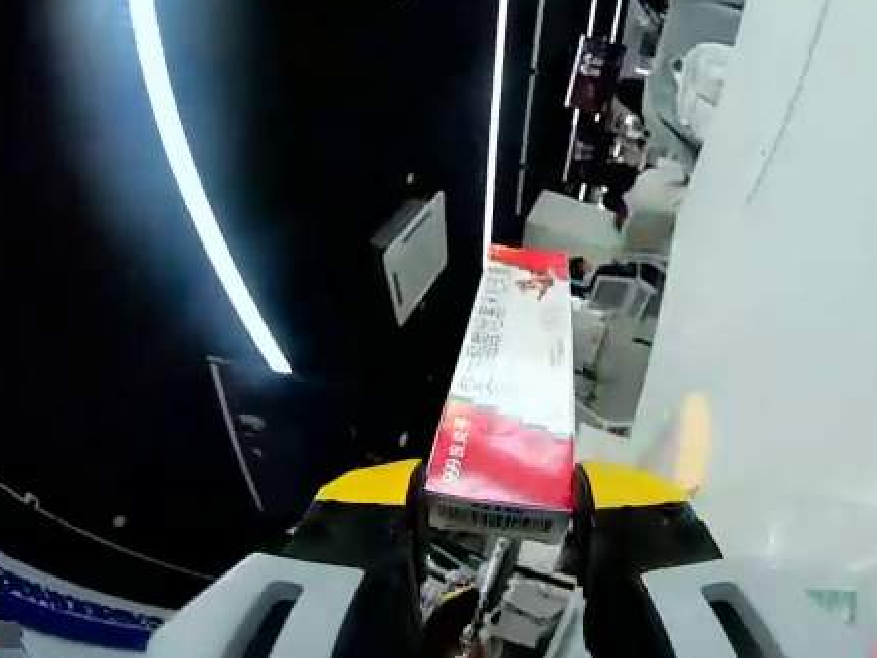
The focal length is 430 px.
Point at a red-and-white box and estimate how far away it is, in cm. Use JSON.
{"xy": [501, 469], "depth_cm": 10.7}
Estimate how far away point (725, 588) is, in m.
0.048
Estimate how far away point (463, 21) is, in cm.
314.8
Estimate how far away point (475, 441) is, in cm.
11.5
